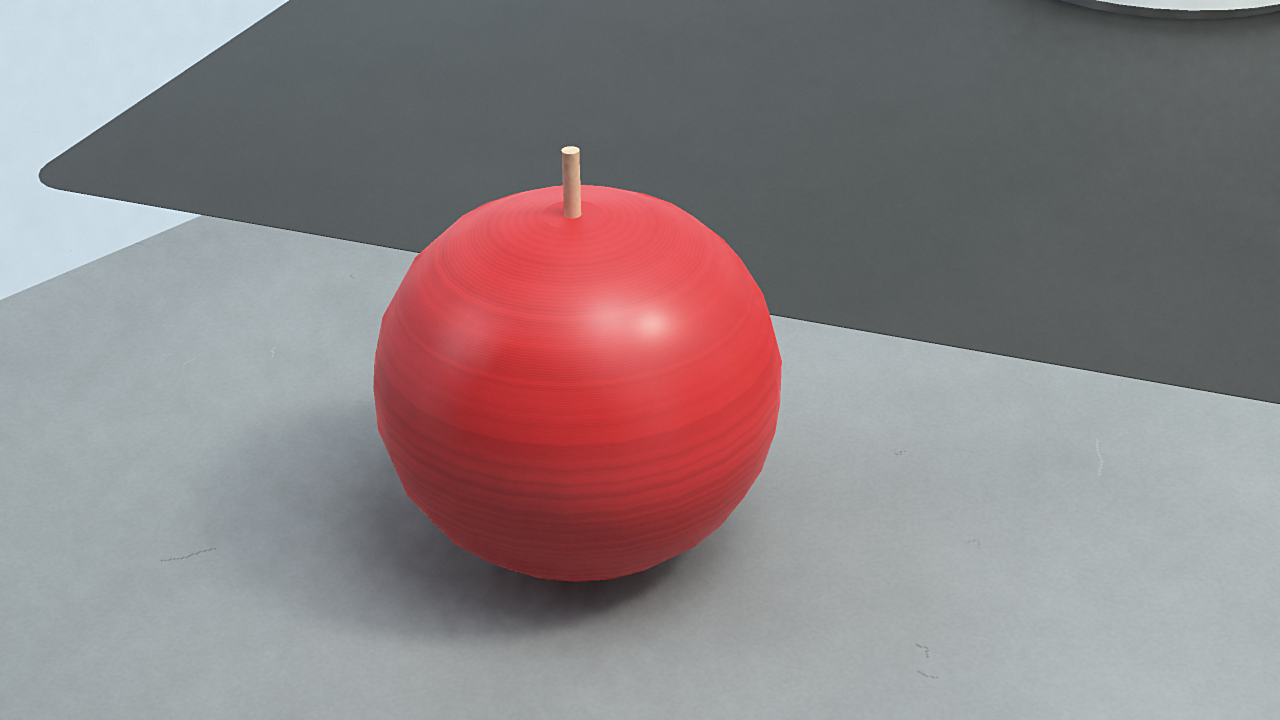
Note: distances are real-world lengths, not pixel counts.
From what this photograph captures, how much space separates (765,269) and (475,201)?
69 mm

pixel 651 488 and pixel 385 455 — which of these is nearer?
pixel 651 488

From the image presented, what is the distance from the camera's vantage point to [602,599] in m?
0.266

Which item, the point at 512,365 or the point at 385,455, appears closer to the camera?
the point at 512,365

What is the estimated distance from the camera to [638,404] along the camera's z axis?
23.7 centimetres

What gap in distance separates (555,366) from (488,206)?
0.119ft

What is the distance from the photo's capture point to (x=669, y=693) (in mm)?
249

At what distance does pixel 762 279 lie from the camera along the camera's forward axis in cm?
34.9

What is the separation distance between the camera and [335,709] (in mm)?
247

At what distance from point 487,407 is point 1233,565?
121 mm

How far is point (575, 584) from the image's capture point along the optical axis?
0.269 m

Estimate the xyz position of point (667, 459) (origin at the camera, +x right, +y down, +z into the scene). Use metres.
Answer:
(0.004, 0.014, 0.240)

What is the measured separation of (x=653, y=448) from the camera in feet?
0.784

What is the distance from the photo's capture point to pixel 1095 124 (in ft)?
1.343

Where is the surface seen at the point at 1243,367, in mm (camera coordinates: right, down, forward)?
(111, 1, 319)

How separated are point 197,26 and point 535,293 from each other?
8.464 ft

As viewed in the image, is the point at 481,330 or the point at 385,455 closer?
the point at 481,330

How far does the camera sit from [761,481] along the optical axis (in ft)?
0.956

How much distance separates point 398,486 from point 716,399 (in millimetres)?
72

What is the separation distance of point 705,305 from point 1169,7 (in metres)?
0.266

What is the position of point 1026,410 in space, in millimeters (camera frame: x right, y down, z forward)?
(68, 9, 309)
